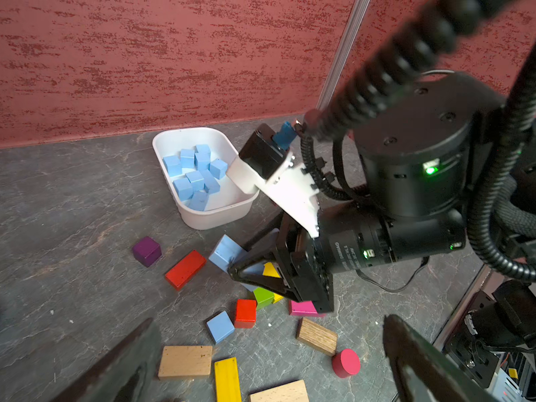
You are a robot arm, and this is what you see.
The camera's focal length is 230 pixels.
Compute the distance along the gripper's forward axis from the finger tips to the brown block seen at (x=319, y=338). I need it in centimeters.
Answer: It's 15.7 cm.
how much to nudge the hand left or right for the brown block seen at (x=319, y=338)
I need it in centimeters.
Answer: Roughly 7.4 cm right.
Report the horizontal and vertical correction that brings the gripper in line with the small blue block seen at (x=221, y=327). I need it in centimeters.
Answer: The offset is 7.1 cm left and 21.2 cm down.
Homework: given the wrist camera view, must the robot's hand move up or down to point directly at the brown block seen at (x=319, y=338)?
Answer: Camera frame says down.
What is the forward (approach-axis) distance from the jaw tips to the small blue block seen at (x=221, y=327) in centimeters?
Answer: 14.9 cm along the approach axis.
